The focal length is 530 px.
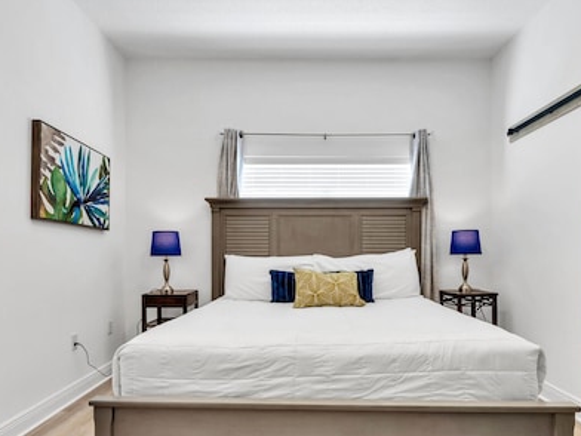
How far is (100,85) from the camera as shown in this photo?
4376mm

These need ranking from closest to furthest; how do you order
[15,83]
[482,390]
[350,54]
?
1. [482,390]
2. [15,83]
3. [350,54]

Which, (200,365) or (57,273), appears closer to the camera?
(200,365)

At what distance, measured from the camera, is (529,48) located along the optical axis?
4.10 metres

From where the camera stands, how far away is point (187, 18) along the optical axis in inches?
163

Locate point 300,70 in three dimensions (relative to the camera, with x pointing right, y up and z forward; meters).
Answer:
(0.09, 1.32, 4.96)

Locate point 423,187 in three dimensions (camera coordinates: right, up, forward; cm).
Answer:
(120, 26, 476)

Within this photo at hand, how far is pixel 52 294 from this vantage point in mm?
3423

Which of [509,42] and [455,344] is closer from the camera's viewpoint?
[455,344]

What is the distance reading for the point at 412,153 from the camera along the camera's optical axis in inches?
192

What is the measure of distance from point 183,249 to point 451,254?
2422 millimetres

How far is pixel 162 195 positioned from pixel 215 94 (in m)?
1.04

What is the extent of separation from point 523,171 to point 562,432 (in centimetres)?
269

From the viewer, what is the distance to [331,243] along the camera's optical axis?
184 inches

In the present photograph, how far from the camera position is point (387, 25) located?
13.8 ft

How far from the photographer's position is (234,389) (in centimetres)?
202

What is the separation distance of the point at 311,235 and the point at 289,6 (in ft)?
5.99

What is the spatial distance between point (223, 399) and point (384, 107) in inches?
141

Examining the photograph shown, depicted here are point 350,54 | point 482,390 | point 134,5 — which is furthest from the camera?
point 350,54

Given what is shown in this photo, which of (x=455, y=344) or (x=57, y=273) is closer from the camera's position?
(x=455, y=344)

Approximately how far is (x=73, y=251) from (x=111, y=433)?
2032 millimetres

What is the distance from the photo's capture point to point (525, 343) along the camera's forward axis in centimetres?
204

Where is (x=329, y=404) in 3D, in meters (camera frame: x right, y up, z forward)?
(0.15, -0.70, 1.93)
